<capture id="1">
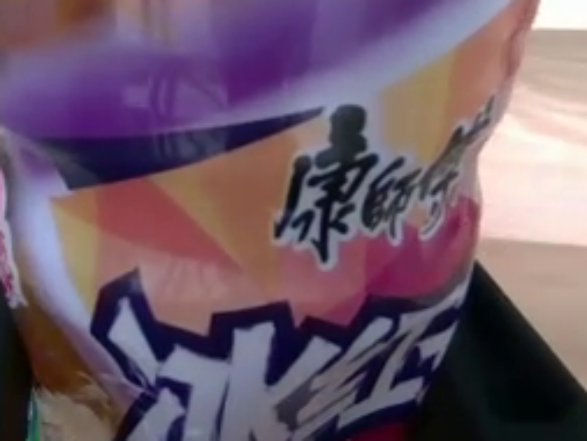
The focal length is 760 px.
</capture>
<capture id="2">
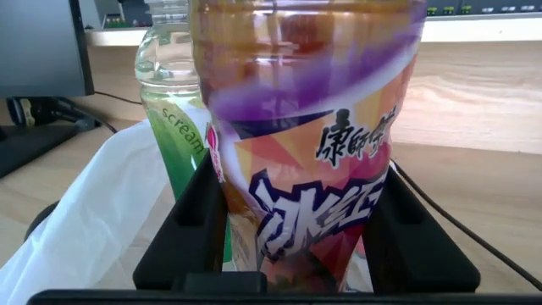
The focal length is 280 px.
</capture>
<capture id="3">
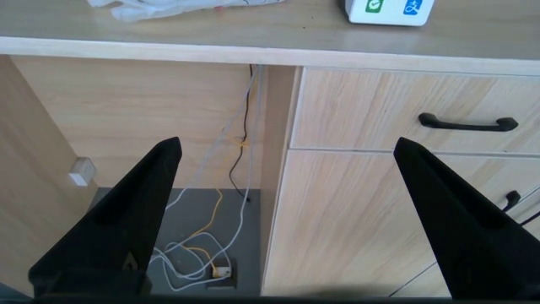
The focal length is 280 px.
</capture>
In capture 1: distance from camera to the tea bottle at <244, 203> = 6.8 centimeters.
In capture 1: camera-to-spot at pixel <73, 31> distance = 6.1 centimeters.
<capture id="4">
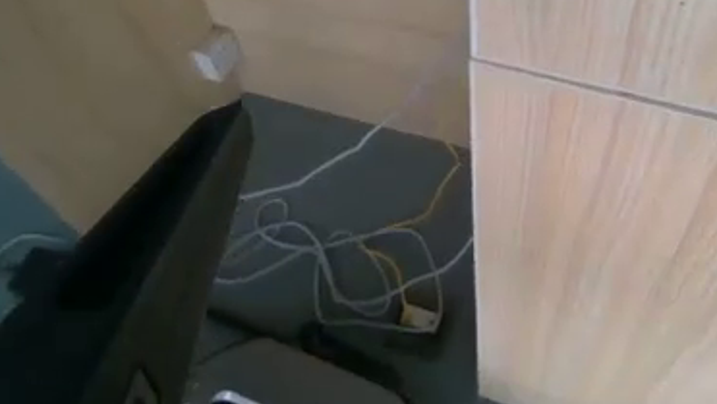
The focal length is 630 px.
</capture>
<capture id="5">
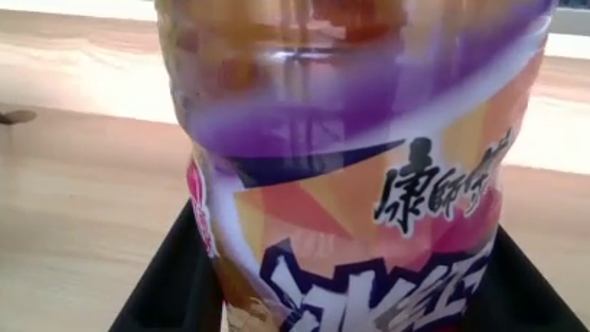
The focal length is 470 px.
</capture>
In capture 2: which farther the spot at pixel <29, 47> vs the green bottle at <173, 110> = The spot at pixel <29, 47>.
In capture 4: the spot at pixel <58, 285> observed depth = 8.2 centimeters.
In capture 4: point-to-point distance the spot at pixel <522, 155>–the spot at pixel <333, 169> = 88.9 centimeters.
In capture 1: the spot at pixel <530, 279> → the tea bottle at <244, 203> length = 42.3 centimeters.
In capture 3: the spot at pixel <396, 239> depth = 63.2 centimeters.
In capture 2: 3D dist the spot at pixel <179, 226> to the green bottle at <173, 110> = 9.1 centimeters.
